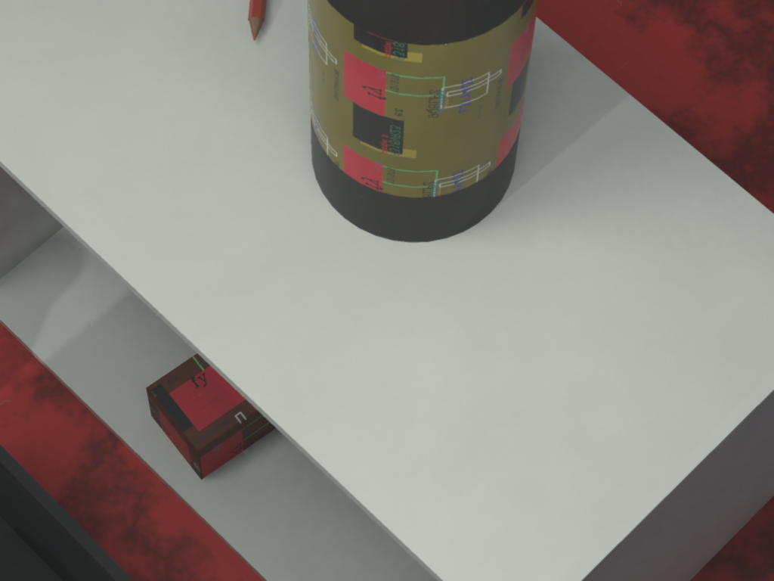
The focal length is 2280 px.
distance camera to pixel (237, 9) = 1.009m
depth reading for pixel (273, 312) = 0.945m
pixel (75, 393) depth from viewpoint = 1.175m
